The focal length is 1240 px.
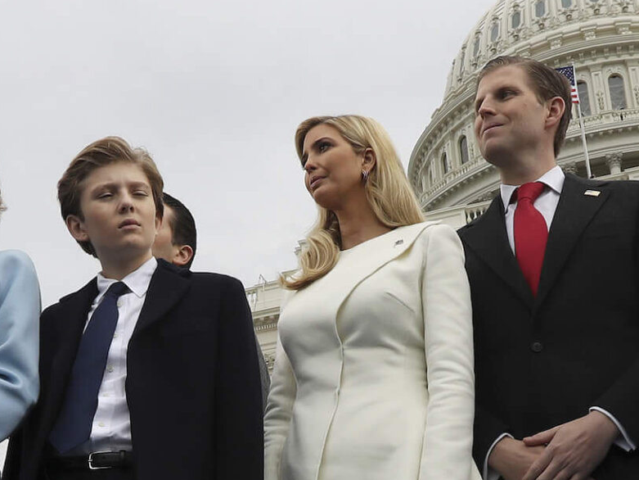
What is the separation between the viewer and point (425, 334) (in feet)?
9.51

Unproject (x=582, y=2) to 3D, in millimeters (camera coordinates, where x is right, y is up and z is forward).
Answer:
(12769, 11666, 66151)

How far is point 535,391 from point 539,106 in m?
0.85

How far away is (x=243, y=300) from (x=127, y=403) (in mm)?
379

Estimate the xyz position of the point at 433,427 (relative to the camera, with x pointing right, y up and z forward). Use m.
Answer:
(0.24, -0.40, 2.69)

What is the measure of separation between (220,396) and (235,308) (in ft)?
0.82

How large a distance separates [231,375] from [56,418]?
408 mm

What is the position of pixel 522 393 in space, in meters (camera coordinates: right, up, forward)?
(0.43, -0.34, 2.78)

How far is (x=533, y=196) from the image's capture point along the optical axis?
312 cm

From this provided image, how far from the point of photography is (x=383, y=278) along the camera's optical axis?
2.94 m

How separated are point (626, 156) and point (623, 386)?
188 ft

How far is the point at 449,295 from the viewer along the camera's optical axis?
2.91m

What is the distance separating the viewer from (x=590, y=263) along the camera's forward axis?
9.40 ft

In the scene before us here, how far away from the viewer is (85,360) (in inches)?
110

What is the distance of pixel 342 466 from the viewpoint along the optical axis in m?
2.72

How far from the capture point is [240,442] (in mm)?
2667

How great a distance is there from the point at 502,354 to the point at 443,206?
58951mm

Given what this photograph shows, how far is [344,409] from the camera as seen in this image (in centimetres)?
283
